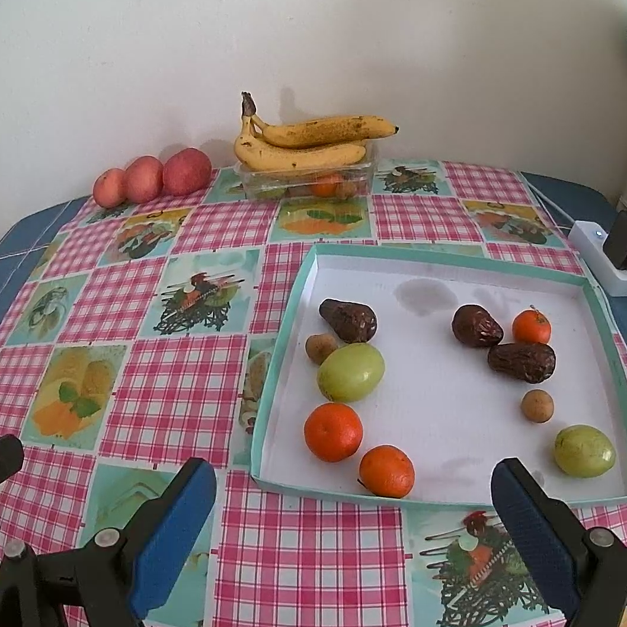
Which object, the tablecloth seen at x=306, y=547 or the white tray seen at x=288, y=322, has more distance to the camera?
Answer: the white tray
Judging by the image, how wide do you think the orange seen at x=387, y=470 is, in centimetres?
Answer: approximately 3.5 centimetres
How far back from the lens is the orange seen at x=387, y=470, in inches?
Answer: approximately 8.3 inches
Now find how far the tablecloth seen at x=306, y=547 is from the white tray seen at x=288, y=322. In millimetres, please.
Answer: approximately 172 millimetres
